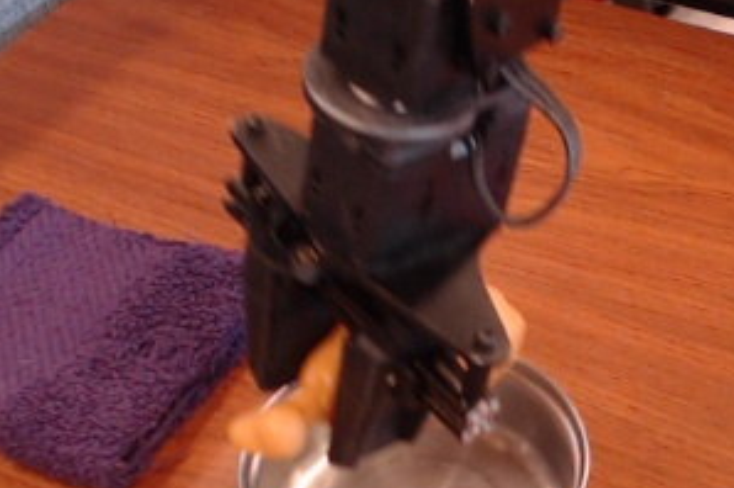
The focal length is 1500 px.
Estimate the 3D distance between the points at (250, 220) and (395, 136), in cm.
7.3
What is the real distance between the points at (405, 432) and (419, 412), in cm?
1.0
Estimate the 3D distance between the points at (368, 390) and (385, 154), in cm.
6.3
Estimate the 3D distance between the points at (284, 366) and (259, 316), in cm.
2.2
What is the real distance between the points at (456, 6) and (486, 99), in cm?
3.2
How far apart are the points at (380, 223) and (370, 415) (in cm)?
5.2
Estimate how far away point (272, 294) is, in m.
0.386
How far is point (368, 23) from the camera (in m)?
0.317
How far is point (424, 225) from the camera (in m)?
0.358
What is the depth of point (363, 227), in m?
0.347
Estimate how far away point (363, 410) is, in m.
0.372
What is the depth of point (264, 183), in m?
0.399
